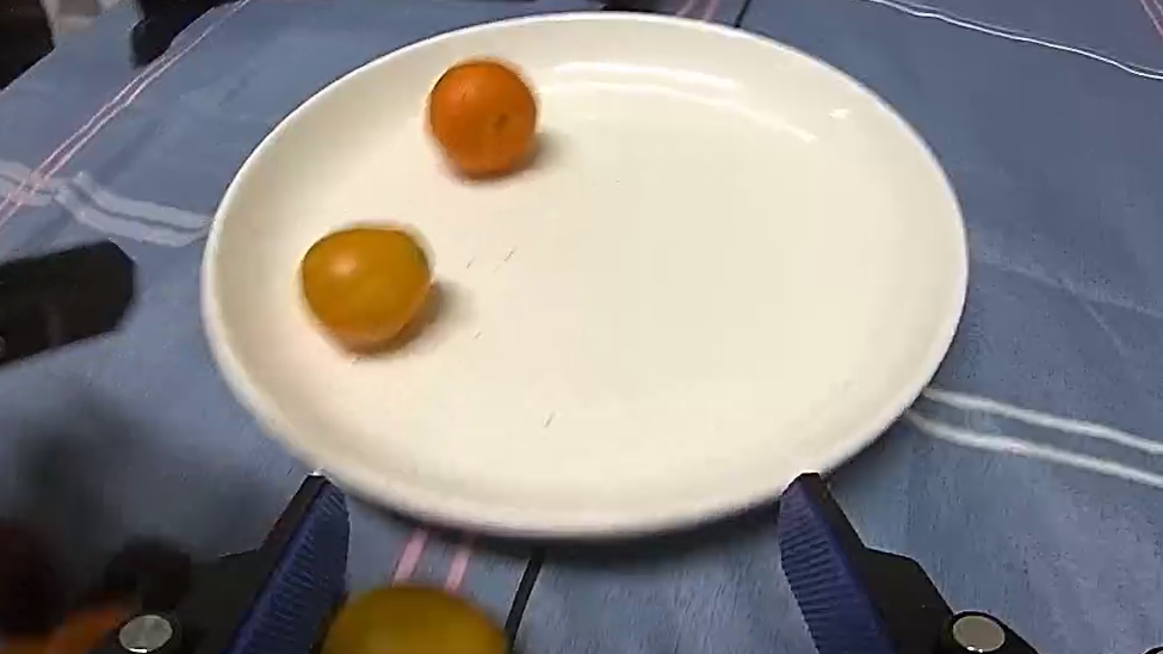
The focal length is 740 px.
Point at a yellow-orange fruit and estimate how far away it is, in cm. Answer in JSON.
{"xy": [366, 287], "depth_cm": 21.1}
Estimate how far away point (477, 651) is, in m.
0.142
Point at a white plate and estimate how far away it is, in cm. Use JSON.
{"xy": [742, 344], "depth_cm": 22.4}
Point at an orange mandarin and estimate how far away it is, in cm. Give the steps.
Position in the image: (482, 117)
Endpoints: (478, 58), (484, 181)
Size in pixels = √((484 − 478)² + (181 − 58)²) = 123 px
Real size ≈ 4.9 cm
Distance from the camera = focal length × real size ÷ size in pixels = 740 × 4.9 ÷ 123 = 29.5 cm
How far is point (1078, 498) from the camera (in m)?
0.175
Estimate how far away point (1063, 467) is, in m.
0.183
